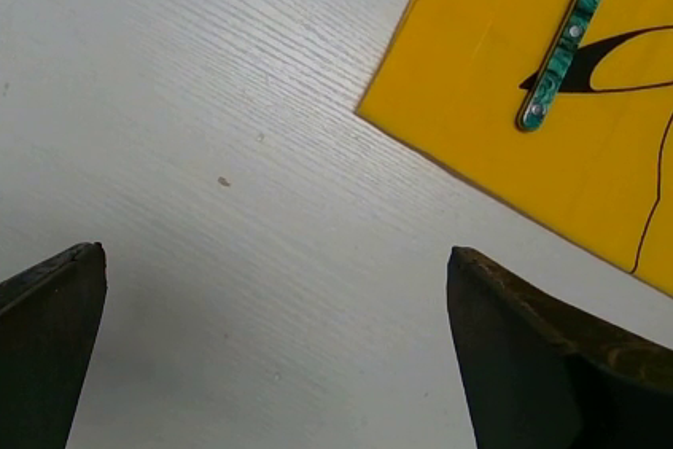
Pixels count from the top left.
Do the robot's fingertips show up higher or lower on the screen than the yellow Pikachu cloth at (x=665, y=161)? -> lower
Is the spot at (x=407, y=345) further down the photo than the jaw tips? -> yes
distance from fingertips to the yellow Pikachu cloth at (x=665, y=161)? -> about 29.1 centimeters
